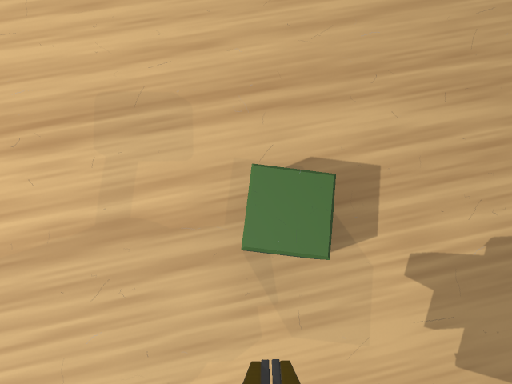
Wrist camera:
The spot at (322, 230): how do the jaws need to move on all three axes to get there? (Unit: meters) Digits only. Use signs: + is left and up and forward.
-0.023, +0.014, +0.059
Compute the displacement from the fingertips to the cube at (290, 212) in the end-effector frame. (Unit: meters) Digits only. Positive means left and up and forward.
-0.010, +0.021, +0.061
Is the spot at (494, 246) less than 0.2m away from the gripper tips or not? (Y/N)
Y
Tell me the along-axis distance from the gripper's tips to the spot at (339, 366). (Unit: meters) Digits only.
0.063
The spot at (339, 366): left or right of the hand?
right
